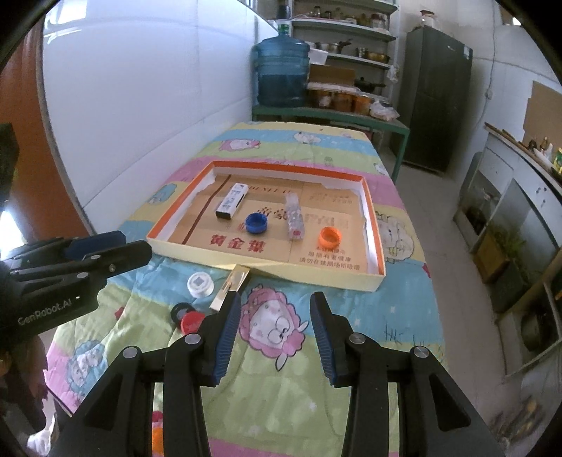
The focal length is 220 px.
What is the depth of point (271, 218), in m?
0.317
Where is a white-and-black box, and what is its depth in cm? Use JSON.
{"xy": [231, 202], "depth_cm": 32.3}
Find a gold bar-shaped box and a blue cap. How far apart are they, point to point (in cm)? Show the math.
Gold bar-shaped box: at (233, 281), depth ≈ 22.6 cm
Blue cap: at (256, 223), depth ≈ 30.6 cm
Difference in the image plane ≈ 7.0 cm
Depth difference = 30.6 − 22.6 = 8.0 cm
Total distance = √(difference in the image plane² + depth difference²) = √(7.0² + 8.0²) = 10.6 cm
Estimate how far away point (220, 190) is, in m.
0.373
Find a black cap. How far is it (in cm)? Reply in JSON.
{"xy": [181, 309], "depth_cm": 20.4}
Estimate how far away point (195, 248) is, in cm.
23.6
